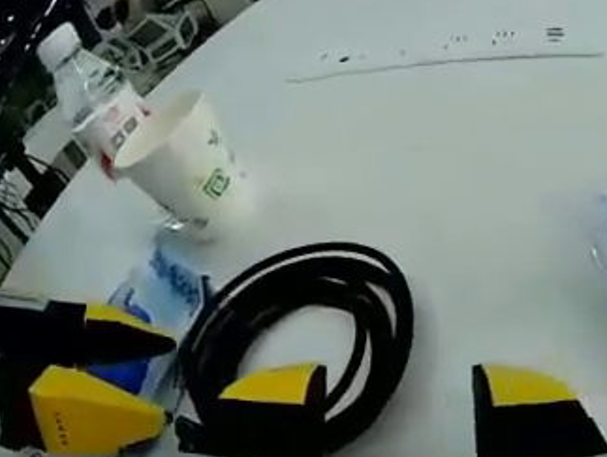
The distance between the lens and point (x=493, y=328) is 14.5 centimeters.
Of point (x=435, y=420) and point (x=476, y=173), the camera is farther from point (x=476, y=173).
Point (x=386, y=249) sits 20.0 centimeters from the camera.
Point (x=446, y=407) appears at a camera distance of 13.6 centimeters.
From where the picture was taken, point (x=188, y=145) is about 22.6 centimeters away.
